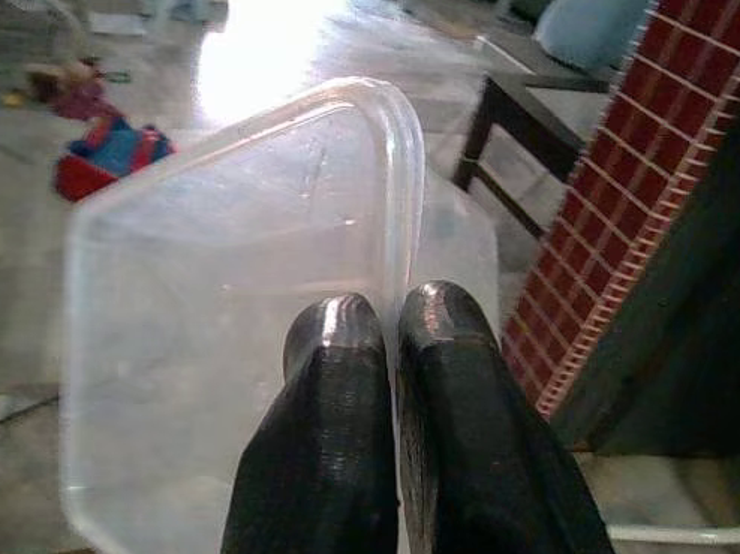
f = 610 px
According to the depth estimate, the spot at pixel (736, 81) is 63.1 cm from the camera.
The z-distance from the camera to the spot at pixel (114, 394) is 17.0 cm.
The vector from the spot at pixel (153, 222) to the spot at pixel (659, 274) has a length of 75.8 cm.
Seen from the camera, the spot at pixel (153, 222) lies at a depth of 16.1 cm.
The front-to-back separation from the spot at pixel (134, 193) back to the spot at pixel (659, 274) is 63.6 cm.
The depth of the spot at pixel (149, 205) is 15.6 cm.
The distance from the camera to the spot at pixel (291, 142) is 12.9 cm.
